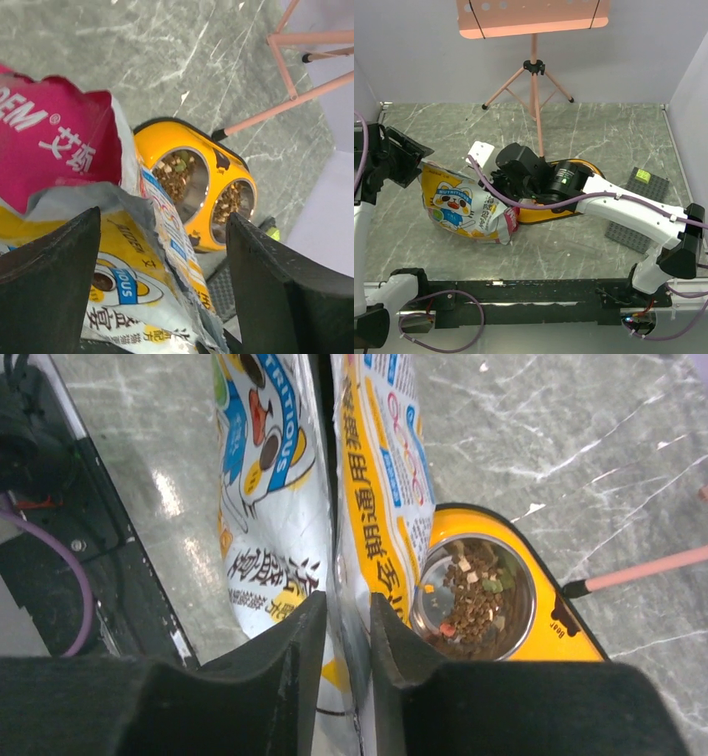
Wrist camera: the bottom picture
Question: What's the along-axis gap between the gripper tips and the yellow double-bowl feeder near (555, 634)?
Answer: Looking down the gripper's axis, the fingertips are behind the yellow double-bowl feeder near (555, 634) by 9.9 cm.

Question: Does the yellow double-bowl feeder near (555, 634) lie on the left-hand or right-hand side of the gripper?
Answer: To line up with the yellow double-bowl feeder near (555, 634), the gripper must shift right.

